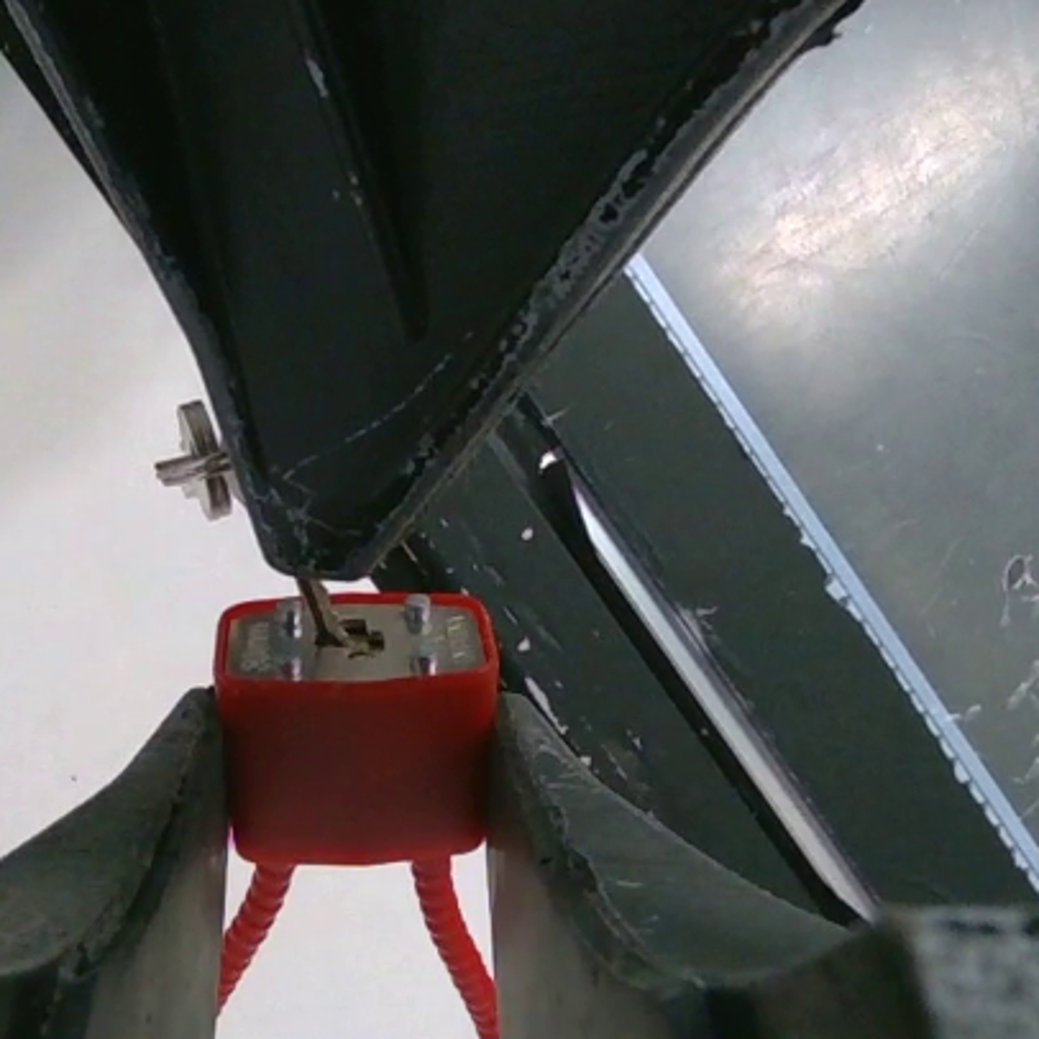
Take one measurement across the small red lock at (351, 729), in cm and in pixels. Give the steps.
True size ≈ 3.1 cm
Endpoints: (226, 729), (492, 729)
Apparent size = 492 - 226 = 266 px
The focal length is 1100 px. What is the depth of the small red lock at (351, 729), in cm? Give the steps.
Depth = focal length · true size / apparent size = 1100 · 3.1 / 266 = 12.8 cm
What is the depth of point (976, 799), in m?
0.420
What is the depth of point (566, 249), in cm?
8.6
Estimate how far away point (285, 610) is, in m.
0.134
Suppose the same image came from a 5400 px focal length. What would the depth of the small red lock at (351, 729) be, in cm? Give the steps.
Depth = focal length · true size / apparent size = 5400 · 3.1 / 266 = 62.9 cm
